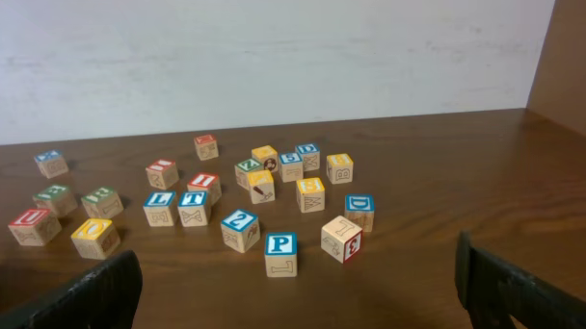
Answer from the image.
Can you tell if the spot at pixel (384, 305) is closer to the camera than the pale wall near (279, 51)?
yes
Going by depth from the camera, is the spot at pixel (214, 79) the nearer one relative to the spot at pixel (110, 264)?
no
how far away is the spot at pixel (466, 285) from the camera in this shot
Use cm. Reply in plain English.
I'd say 8.9 centimeters.
